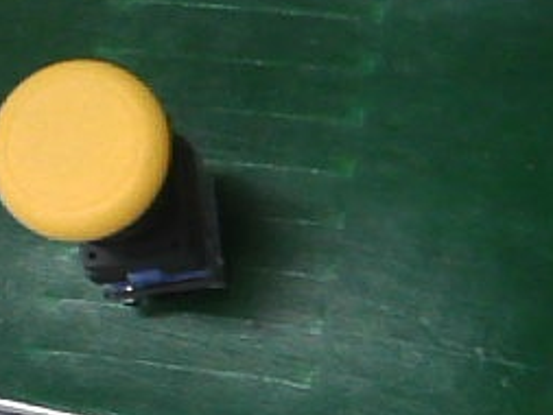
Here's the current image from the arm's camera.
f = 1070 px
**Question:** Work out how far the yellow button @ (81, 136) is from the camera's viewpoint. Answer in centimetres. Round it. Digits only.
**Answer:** 22

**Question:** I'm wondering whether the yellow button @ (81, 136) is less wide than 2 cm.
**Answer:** No.

